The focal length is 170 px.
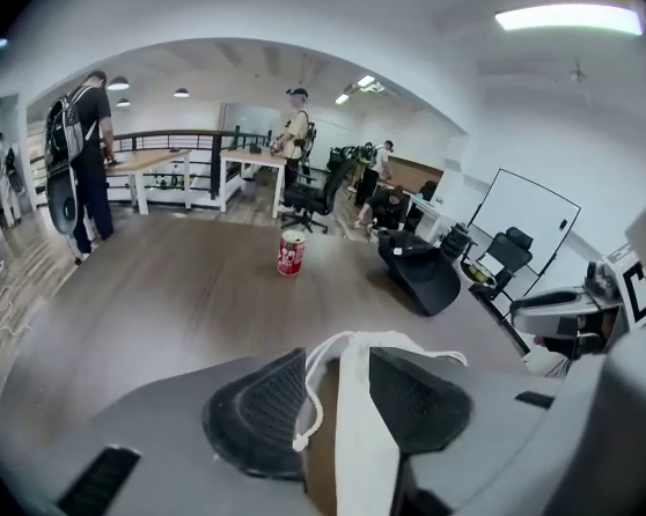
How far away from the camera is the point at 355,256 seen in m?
0.53

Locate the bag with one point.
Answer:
[365,430]

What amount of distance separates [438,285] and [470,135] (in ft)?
10.58

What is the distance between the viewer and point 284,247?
0.36m

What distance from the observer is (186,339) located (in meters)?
0.22

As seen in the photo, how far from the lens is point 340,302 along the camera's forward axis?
36.3cm

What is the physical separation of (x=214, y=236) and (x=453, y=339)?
66.6cm

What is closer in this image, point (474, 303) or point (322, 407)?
point (322, 407)

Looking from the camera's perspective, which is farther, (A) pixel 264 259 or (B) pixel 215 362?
(A) pixel 264 259

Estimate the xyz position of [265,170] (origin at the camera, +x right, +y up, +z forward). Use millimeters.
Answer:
(-1678, 2530, 4689)

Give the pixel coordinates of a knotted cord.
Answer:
(300,442)

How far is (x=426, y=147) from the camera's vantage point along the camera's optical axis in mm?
3033

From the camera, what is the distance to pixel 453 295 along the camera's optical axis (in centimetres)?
39.4

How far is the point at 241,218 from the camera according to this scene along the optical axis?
2127 millimetres

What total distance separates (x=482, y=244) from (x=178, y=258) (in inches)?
119.95

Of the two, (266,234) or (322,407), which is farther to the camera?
(266,234)

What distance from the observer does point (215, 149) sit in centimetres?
182.0

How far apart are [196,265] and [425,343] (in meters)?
0.52

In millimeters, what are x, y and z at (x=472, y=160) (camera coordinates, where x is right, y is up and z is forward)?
(2384, 1617, 2037)
